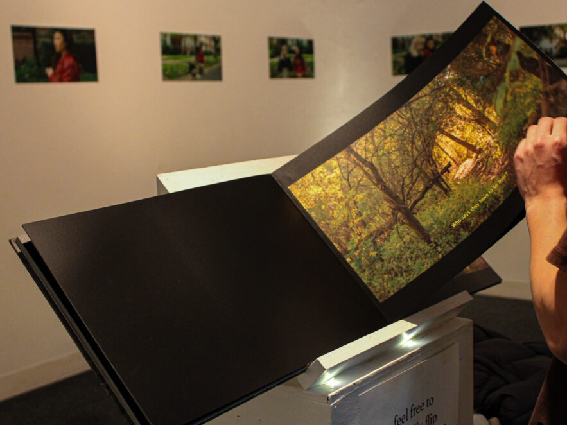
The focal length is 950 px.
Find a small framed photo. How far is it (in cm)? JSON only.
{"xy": [54, 54], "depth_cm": 296.5}
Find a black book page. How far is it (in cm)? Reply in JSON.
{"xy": [203, 296], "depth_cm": 134.7}
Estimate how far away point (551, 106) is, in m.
1.515
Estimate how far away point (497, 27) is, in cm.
156.3
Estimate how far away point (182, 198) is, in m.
1.464
